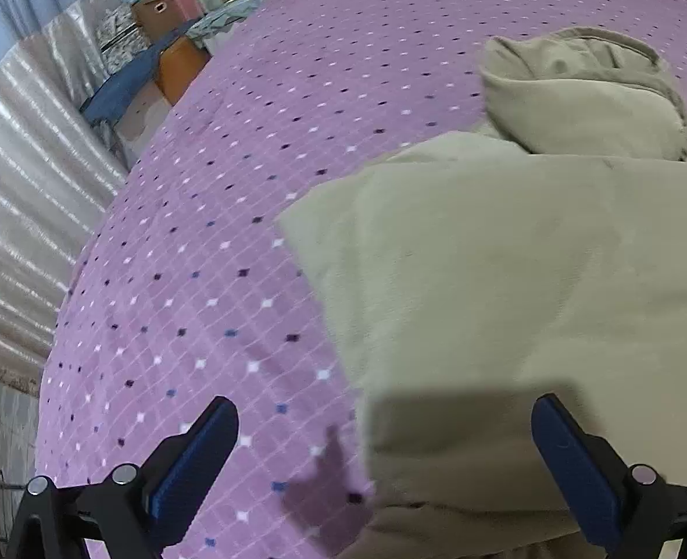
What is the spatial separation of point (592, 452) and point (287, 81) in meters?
0.53

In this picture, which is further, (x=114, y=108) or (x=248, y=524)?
(x=114, y=108)

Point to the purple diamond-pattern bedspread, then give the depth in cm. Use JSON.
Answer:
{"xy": [267, 161], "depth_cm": 35.7}

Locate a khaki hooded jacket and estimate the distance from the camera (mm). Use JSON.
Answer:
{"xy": [557, 278], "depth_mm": 136}

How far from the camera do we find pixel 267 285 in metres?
0.27

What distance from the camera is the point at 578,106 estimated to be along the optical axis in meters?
0.19

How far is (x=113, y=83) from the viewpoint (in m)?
1.20

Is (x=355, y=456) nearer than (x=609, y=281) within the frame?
No

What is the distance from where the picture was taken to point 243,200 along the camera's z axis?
13.19 inches

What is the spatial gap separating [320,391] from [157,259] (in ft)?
0.75

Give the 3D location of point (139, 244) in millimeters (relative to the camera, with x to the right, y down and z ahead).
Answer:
(-235, -42, 363)

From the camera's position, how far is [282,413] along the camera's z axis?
0.720ft

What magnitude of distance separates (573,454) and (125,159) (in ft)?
5.46

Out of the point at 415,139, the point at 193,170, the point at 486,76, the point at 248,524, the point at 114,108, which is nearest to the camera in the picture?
the point at 248,524

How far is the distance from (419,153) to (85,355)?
379mm

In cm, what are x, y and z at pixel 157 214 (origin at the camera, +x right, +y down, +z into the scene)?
(-22.0, -7.7, 37.9)

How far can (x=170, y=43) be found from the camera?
1298 millimetres

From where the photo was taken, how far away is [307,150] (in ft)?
1.14

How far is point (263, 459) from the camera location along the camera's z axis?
208 millimetres

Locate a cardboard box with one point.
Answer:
(156, 13)
